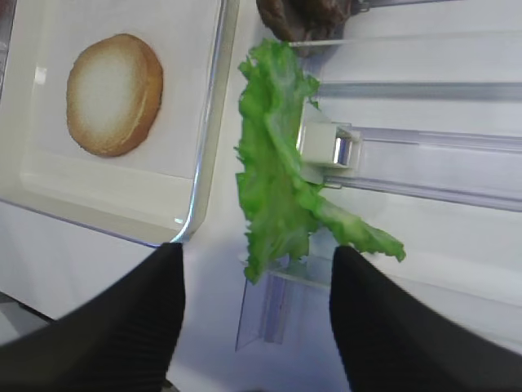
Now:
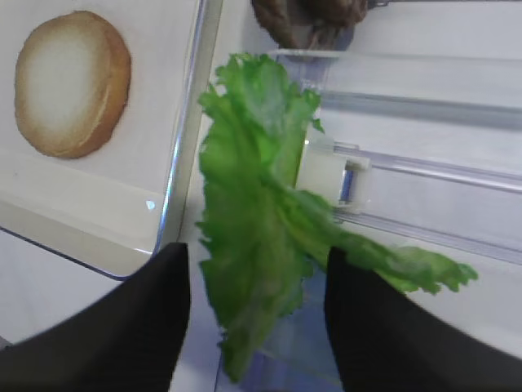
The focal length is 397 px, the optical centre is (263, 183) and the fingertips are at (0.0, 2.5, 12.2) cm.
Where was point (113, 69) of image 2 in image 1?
[149, 78]
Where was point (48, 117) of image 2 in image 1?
[95, 122]
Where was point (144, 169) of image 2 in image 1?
[176, 160]
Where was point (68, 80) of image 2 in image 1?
[111, 90]
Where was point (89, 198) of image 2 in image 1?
[129, 188]
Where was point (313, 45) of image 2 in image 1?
[308, 39]
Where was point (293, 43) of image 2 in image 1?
[291, 37]
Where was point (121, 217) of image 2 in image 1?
[156, 201]
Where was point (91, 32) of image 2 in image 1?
[130, 50]
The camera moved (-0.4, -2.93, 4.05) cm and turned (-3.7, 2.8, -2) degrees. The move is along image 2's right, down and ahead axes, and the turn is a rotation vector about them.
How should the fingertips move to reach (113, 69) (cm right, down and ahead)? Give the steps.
Same point in image 1: (149, 78)
Lens distortion: small
With the camera's turn undone = (149, 78) rotated by (3.7, -2.8, 2) degrees = (130, 44)
Parallax in y = 44 - 69 = -25 px
Pixels from centre = 44 - 183 = -139 px
Depth = (focal length × move down - pixels from centre × move ahead) / parallax = (397 × (-2.93) - (-139) × 4.05) / (-25) = (-1163.21 - (-562.95)) / (-25) = -600.26 / (-25) = 24.0 cm
Right of the camera = (x - centre x) × depth / focal length = (113 - 263) × 24.0 / 397 = -9.1 cm
Down from the camera = (y - centre y) × depth / focal length = (69 - 183) × 24.0 / 397 = -6.9 cm
From the fingertips = (right, down, depth) - fingertips = (-9.1, -6.9, 24.0) - (0.0, 2.5, 12.2) = (-9.1, -9.4, 11.8) cm
Between the fingers? no
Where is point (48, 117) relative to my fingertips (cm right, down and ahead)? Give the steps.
Same point in image 1: (95, 122)
Lens distortion: small
With the camera's turn undone = (95, 122) rotated by (3.7, -2.8, 2) degrees = (72, 87)
Parallax in y = 87 - 117 = -30 px
Pixels from centre = 87 - 183 = -96 px
Depth = (focal length × move down - pixels from centre × move ahead) / parallax = (397 × (-2.93) - (-96) × 4.05) / (-30) = (-1163.21 - (-388.8)) / (-30) = -774.41 / (-30) = 25.8 cm
Right of the camera ≈ -13.8 cm
Down from the camera ≈ -4.3 cm
From the fingertips = (right, down, depth) - fingertips = (-13.8, -4.3, 25.8) - (0.0, 2.5, 12.2) = (-13.8, -6.8, 13.6) cm
Between the fingers? no
